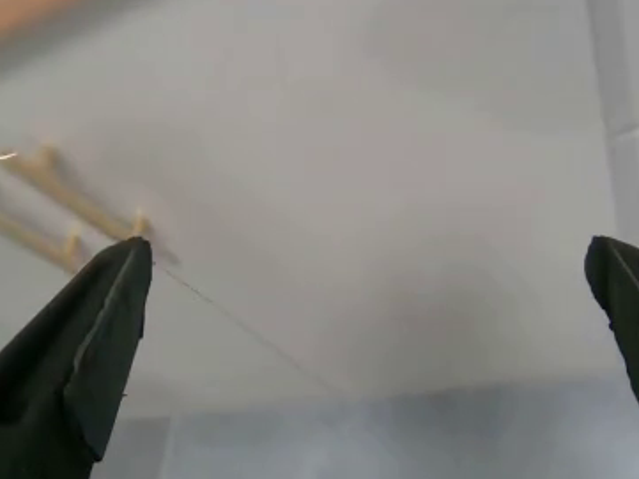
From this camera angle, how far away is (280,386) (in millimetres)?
788

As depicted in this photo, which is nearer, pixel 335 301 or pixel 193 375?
pixel 335 301

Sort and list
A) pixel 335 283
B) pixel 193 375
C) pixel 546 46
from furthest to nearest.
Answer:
pixel 193 375
pixel 335 283
pixel 546 46

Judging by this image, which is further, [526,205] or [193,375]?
[193,375]

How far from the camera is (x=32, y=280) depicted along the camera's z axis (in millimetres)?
566

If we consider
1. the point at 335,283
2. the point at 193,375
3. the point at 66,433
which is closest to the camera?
the point at 66,433

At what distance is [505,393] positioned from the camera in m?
0.826

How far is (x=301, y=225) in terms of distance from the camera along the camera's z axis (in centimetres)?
44.6

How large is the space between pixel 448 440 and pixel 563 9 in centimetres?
69.6

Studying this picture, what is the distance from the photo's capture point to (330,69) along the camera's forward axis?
319 millimetres

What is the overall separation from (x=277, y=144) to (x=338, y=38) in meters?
0.090

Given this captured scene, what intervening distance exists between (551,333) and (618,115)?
1.016 feet

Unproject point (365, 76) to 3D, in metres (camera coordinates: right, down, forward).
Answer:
(0.025, -0.089, 0.320)

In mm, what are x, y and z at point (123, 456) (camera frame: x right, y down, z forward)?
(-339, 376, 980)

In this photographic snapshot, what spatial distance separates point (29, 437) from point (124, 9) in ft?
0.895

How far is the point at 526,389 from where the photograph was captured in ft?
2.672

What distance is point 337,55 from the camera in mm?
310

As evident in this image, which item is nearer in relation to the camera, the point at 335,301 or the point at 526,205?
the point at 526,205

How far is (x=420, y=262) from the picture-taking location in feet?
1.578

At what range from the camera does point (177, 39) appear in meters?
0.311

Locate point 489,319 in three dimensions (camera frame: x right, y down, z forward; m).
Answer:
(0.167, 0.079, 0.563)

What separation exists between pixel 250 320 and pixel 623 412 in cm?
51.0

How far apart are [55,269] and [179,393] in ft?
1.242
